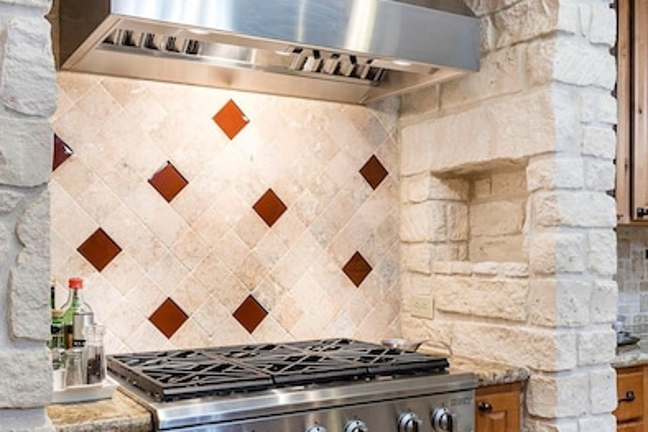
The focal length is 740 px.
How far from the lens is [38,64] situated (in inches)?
58.7

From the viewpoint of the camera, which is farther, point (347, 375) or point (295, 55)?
point (295, 55)

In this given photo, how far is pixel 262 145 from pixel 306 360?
0.82 metres

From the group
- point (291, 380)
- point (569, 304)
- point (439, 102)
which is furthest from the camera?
point (439, 102)

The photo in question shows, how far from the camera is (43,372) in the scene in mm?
1465

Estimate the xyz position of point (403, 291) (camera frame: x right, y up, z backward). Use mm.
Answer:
(311, -297, -2877)

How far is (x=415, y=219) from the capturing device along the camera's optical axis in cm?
280

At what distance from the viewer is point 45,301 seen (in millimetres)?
1478

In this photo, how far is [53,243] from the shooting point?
7.17 feet

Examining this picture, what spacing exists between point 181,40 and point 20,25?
79 cm

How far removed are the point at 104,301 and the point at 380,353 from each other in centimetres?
87

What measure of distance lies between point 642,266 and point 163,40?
2662 mm

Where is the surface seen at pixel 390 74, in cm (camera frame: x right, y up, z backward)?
(24, 51, -270)

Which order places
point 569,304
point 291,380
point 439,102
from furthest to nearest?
point 439,102
point 569,304
point 291,380

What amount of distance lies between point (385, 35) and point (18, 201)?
124cm

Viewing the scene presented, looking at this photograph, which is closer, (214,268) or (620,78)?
(214,268)

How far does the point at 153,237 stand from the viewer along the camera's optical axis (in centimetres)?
236

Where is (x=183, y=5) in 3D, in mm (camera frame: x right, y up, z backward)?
(-360, 536, -1919)

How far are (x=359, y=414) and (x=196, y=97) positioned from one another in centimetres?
119

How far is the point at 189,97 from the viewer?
2.46 m

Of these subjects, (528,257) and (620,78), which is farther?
(620,78)

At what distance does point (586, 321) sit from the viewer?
2.30 m

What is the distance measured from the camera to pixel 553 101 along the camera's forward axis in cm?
226
